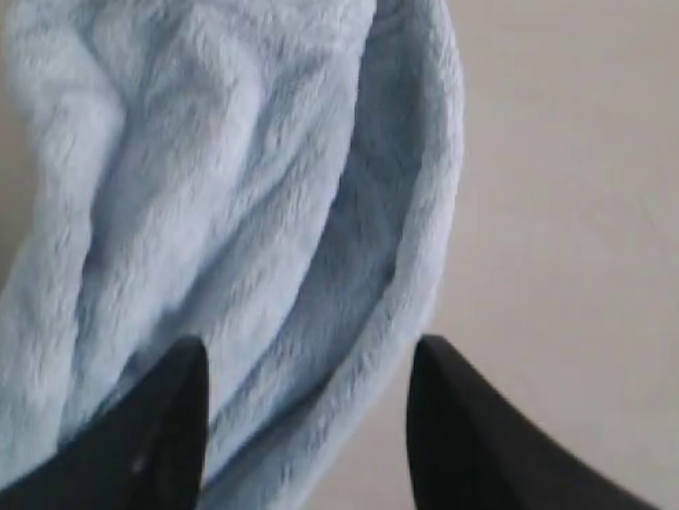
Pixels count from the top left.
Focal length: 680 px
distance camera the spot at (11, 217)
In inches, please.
9.7 in.
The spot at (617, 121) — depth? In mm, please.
229 mm.
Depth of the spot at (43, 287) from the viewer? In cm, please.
17.0 cm.
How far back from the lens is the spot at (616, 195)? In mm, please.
224 mm.
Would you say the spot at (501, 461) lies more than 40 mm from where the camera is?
Yep.
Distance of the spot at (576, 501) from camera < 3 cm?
Nope.
